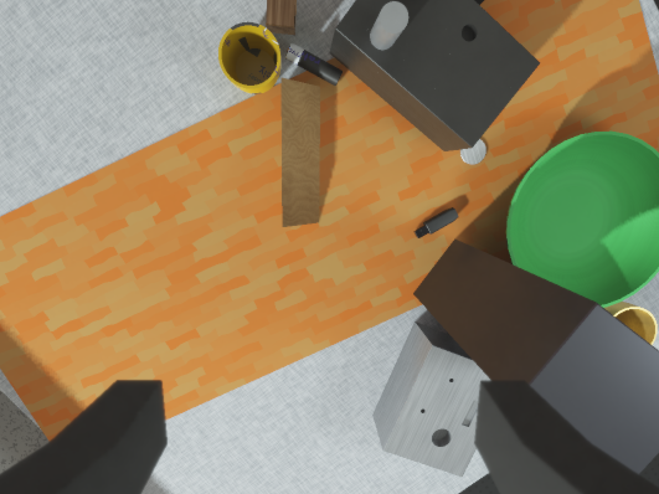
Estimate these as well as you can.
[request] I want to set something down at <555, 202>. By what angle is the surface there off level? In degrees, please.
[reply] 0 degrees
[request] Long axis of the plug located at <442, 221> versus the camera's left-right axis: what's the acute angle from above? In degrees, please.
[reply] 30 degrees
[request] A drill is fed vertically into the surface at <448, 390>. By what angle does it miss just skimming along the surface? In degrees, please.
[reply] 90 degrees
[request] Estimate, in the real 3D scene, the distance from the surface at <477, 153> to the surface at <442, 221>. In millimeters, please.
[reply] 72 millimetres
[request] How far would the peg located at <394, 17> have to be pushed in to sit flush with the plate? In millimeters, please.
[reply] 46 millimetres
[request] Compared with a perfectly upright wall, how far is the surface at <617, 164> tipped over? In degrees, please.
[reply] 47 degrees
